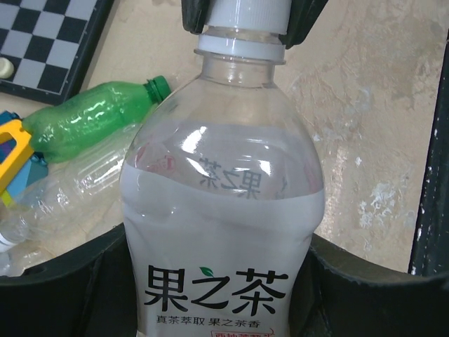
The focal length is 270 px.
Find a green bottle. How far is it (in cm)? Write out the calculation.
Location: (64, 129)
Edge pixels: (30, 144), (169, 87)
Size in the image = √((169 − 30)² + (144 − 87)²) = 150 px
Actual size ≈ 16.1 cm
Distance = focal length × actual size ÷ size in the image = 270 × 16.1 ÷ 150 = 29.0 cm
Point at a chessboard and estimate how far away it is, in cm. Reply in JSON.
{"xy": [49, 36], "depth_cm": 35.7}
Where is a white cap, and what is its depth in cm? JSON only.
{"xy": [256, 15], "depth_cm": 7.9}
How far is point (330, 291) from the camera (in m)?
0.069
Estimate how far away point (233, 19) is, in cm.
7.9
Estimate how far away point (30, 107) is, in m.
0.359
